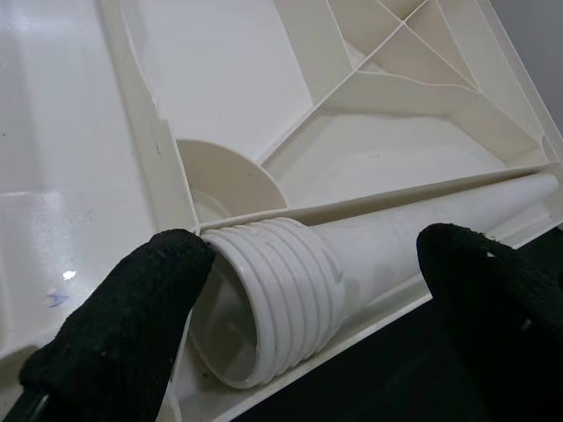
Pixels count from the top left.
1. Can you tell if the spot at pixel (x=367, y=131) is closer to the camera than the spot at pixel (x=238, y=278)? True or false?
False
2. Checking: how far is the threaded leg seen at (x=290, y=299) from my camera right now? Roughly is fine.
Around 10cm
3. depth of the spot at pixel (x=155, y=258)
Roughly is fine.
Around 7cm
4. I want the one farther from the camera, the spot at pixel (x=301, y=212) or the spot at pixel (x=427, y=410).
The spot at pixel (x=427, y=410)
